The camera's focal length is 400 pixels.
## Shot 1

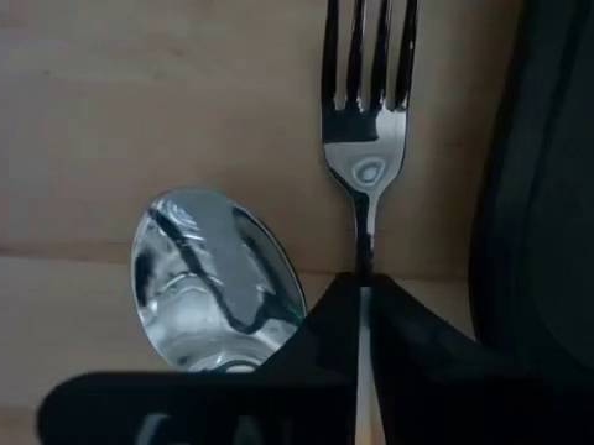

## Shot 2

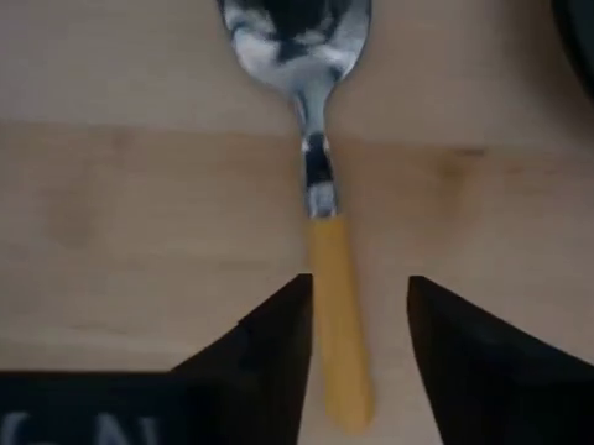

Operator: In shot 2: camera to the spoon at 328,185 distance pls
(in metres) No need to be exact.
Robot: Estimated at 0.13 metres.
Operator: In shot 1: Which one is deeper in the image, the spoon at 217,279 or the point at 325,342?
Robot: The spoon at 217,279 is deeper.
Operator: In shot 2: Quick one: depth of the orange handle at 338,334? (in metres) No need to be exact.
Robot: It's about 0.15 metres away.
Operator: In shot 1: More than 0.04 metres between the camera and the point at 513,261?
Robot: yes
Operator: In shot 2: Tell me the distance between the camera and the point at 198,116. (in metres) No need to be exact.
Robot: It's 0.13 metres away.
